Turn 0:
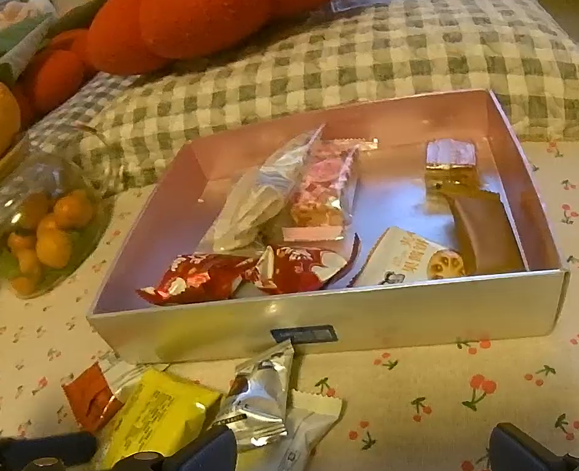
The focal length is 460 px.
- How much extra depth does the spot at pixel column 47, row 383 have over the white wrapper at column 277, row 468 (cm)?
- Approximately 12.8 centimetres
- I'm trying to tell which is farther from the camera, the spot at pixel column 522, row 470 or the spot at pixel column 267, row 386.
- The spot at pixel column 267, row 386
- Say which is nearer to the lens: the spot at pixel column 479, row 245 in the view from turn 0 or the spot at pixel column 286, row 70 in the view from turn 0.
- The spot at pixel column 479, row 245 in the view from turn 0
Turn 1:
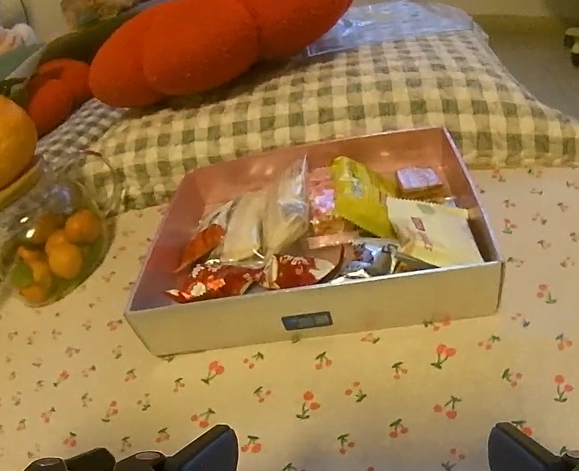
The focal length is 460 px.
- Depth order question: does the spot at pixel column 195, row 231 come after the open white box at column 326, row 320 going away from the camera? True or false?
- True
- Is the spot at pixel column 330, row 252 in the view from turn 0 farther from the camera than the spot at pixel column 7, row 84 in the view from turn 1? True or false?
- False
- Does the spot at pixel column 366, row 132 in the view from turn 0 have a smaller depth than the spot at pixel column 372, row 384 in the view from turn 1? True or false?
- False
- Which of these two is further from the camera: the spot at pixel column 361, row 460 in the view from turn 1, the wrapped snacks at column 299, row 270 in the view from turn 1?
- The wrapped snacks at column 299, row 270 in the view from turn 1
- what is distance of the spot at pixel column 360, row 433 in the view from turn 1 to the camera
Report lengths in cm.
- Approximately 23.8 centimetres
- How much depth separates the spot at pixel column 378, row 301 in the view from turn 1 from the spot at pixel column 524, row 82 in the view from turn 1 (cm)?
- Approximately 115.0 centimetres
